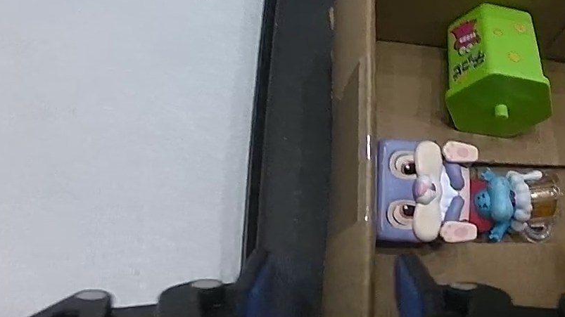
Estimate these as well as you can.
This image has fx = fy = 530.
Sliding the green block toy straight sideways out of the frame, which way is the shorter trip, left or right?
[A] left [B] right
B
If the image centre were the origin and the x-axis pointed left, would the green block toy's x value be negative or positive?
[A] negative [B] positive
A
